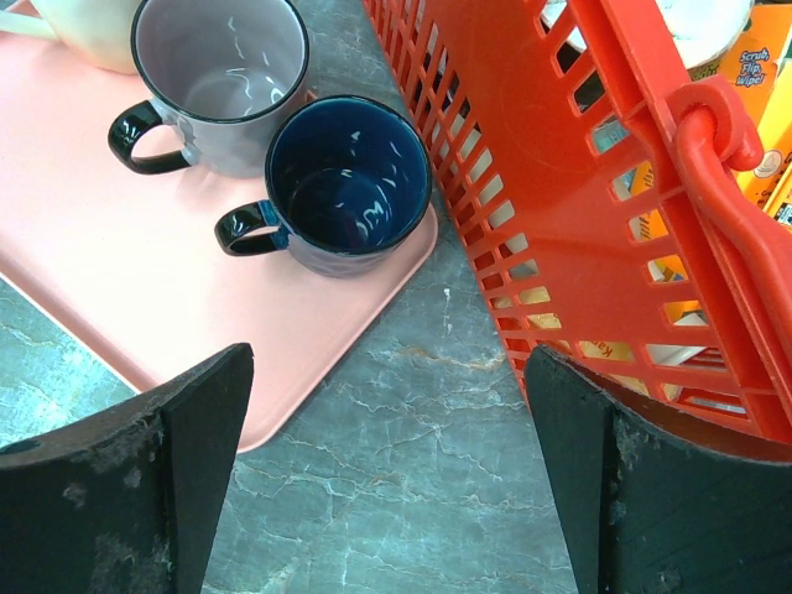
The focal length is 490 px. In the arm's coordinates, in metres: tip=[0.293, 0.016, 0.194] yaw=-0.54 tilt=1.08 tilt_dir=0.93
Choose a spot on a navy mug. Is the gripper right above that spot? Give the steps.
Navy mug: at (348, 173)
Where the gripper would land: (338, 376)
Gap right in the picture ≈ 0.003 m
Gap up in the picture ≈ 0.135 m
Picture right, in the arm's axes = (cos(yaw), sin(yaw)) = (cos(-0.54), sin(-0.54)) = (0.858, -0.514)
Picture up, in the arm's axes = (-sin(yaw), cos(yaw)) = (0.514, 0.858)
Move = gap right × picture right + gap up × picture up = 0.003 × (0.858, -0.514) + 0.135 × (0.514, 0.858) = (0.072, 0.114) m
Goal = tip + move = (0.293, 0.016) + (0.072, 0.114) = (0.365, 0.130) m
Length of the move = √(0.072² + 0.114²) = 0.135 m
Lined up (within 0.02 m)? 0.135 ≥ 0.02, so no
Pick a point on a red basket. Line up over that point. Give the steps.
Red basket: at (542, 222)
Where the gripper would land: (338, 376)
Gap right in the picture ≈ 0.080 m
Gap up in the picture ≈ 0.064 m
Picture right, in the arm's axes = (cos(yaw), sin(yaw)) = (cos(-0.54), sin(-0.54)) = (0.858, -0.514)
Picture up, in the arm's axes = (-sin(yaw), cos(yaw)) = (0.514, 0.858)
Move = gap right × picture right + gap up × picture up = 0.080 × (0.858, -0.514) + 0.064 × (0.514, 0.858) = (0.102, 0.014) m
Goal = tip + move = (0.293, 0.016) + (0.102, 0.014) = (0.395, 0.030) m
Length of the move = √(0.102² + 0.014²) = 0.103 m
Lined up to begin with (within 0.02 m)? 0.103 ≥ 0.02, so no
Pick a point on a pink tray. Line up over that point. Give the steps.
Pink tray: at (111, 248)
Where the gripper would land: (338, 376)
Gap right in the picture ≈ -0.146 m
Gap up in the picture ≈ 0.080 m
Picture right, in the arm's axes = (cos(yaw), sin(yaw)) = (cos(-0.54), sin(-0.54)) = (0.858, -0.514)
Picture up, in the arm's axes = (-sin(yaw), cos(yaw)) = (0.514, 0.858)
Move = gap right × picture right + gap up × picture up = -0.146 × (0.858, -0.514) + 0.080 × (0.514, 0.858) = (-0.084, 0.144) m
Goal = tip + move = (0.293, 0.016) + (-0.084, 0.144) = (0.209, 0.160) m
Length of the move = √((-0.084)² + 0.144²) = 0.167 m
Lined up to begin with (within 0.02 m)? 0.167 ≥ 0.02, so no
